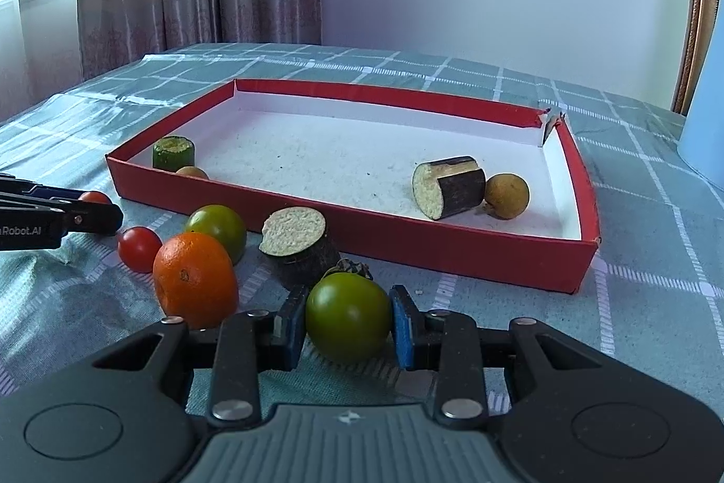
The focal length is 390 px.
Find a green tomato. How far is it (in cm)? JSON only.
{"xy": [348, 315], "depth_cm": 12.1}
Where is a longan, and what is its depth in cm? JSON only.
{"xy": [506, 188], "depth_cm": 22.2}
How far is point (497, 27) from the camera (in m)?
1.003
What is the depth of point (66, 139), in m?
0.356
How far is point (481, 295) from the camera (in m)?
0.184
